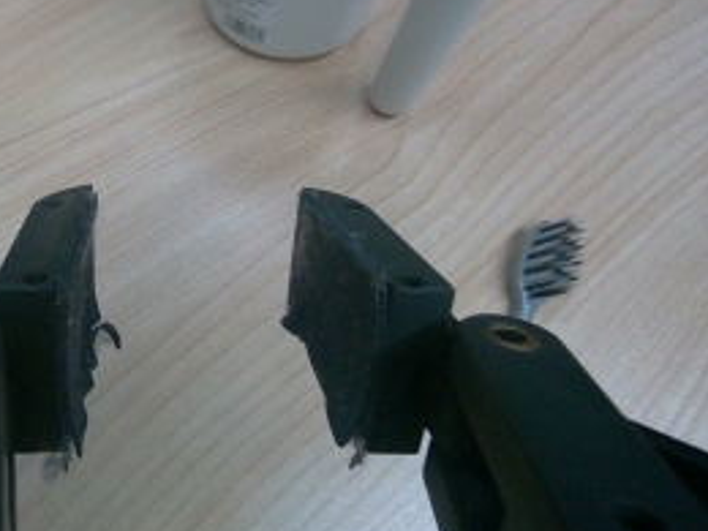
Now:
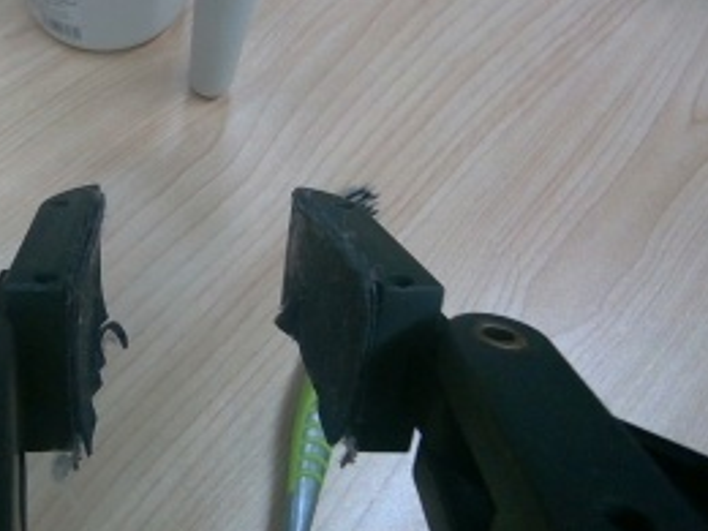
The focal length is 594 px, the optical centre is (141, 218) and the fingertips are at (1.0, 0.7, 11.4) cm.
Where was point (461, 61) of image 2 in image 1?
[655, 110]
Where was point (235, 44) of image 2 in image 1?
[429, 64]
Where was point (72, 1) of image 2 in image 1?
[269, 0]
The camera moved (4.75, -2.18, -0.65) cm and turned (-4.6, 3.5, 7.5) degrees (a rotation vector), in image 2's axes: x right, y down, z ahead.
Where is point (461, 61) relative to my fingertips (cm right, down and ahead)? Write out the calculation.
Same point in image 1: (655, 110)
Lens distortion: small
Corrected for the turn = (655, 110) rotated by (4.6, -3.5, -7.5) degrees = (584, 4)
Shift in x = 584 - 461 = 123 px
Pixels from centre = 584 - 141 = 443 px
Depth = (focal length * move right - pixels from centre * move ahead) / shift = (594 * 4.75 - 443 * (-0.65)) / 123 = (2821.5 - (-287.95)) / 123 = 3109.45 / 123 = 25.3 cm
Right of the camera ~ 13.8 cm
Down from the camera ~ -6.8 cm
From the fingertips = (right, down, depth) - fingertips = (13.8, -6.8, 25.3) - (1.0, 0.7, 11.4) = (12.8, -7.5, 13.9) cm
Between the fingers? no
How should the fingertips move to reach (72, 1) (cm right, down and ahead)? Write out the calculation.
Same point in image 1: (269, 0)
Lens distortion: small
Corrected for the turn = (269, 0) rotated by (4.6, -3.5, -7.5) degrees = (202, -66)
Shift in x = 202 - 72 = 130 px
Pixels from centre = 202 - 141 = 61 px
Depth = (focal length * move right - pixels from centre * move ahead) / shift = (594 * 4.75 - 61 * (-0.65)) / 130 = (2821.5 - (-39.65)) / 130 = 2861.15 / 130 = 22.0 cm
Right of the camera = (x - centre x) * depth / focal length = (72 - 141) * 22.0 / 594 = -2.6 cm
Down from the camera = (y - centre y) * depth / focal length = (1 - 218) * 22.0 / 594 = -8.0 cm
From the fingertips = (right, down, depth) - fingertips = (-2.6, -8.0, 22.0) - (1.0, 0.7, 11.4) = (-3.6, -8.7, 10.6) cm
Between the fingers? no
